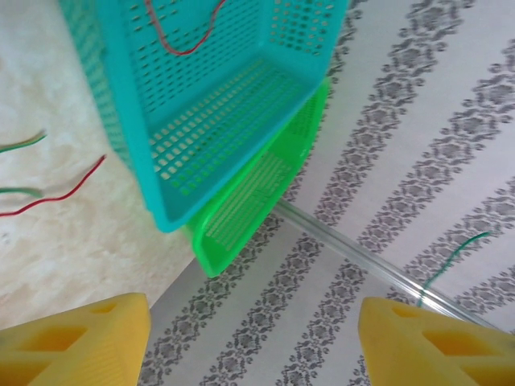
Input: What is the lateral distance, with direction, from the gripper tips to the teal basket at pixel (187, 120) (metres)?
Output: 0.081m to the left
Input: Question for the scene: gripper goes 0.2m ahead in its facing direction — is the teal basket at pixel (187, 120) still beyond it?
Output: yes
